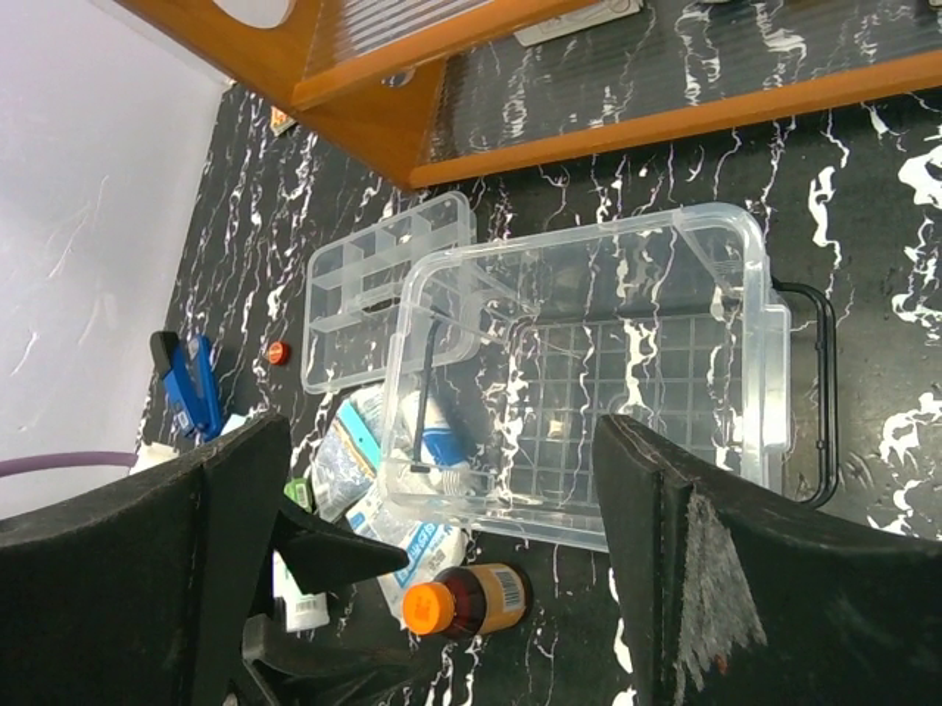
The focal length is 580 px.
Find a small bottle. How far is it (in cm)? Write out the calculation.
Location: (468, 602)
Opposite edges: (462, 568), (471, 635)
Size in the image = √((471 − 462)² + (635 − 568)²) = 68 px
Real size ≈ 4.0 cm
Depth = focal length × real size ÷ size in the image = 580 × 4.0 ÷ 68 = 34.1 cm
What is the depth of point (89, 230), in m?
0.773
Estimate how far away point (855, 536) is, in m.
0.066
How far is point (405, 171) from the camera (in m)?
0.543
